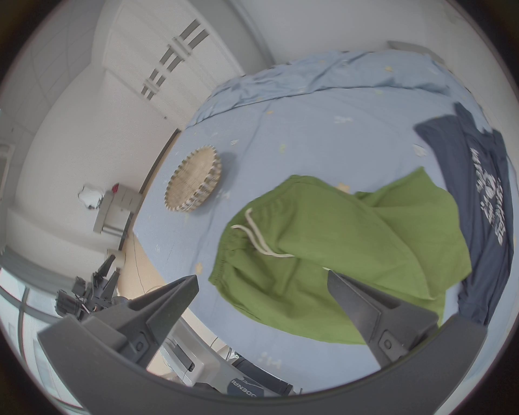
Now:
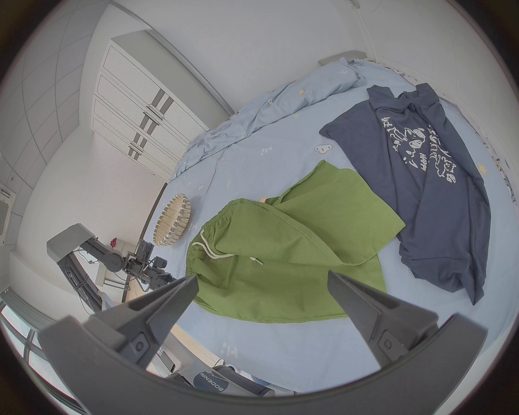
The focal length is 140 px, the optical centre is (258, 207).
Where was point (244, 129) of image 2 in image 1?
[306, 83]
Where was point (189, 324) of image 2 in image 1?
[213, 320]
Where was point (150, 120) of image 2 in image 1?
[174, 54]
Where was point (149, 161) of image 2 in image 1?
[163, 103]
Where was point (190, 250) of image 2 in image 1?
[228, 234]
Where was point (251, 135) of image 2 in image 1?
[315, 93]
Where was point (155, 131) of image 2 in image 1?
[178, 68]
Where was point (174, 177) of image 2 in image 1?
[193, 123]
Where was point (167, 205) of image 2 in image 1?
[187, 158]
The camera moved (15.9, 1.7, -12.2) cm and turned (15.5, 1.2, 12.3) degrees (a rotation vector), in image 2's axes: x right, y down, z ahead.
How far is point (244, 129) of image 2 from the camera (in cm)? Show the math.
Match in image 1: (306, 83)
Lens distortion: too large to triangulate
Estimated depth ≈ 69.6 cm
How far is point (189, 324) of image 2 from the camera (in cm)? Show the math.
Match in image 1: (213, 320)
Lens distortion: too large to triangulate
Estimated depth ≈ 31.5 cm
